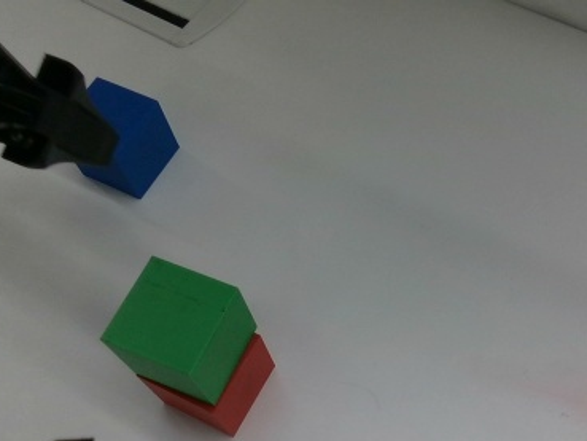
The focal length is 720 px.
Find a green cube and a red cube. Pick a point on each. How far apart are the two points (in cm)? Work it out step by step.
Green cube: at (180, 328), depth ≈ 33.8 cm
Red cube: at (242, 392), depth ≈ 39.7 cm
Gap in the image plane ≈ 4.4 cm
Depth gap = 39.7 − 33.8 = 5.9 cm
Distance = √(gap in the image plane² + depth gap²) = √(4.4² + 5.9²) = 7.4 cm
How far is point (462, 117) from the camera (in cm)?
50.5
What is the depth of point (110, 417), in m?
0.425
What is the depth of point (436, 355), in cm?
42.8
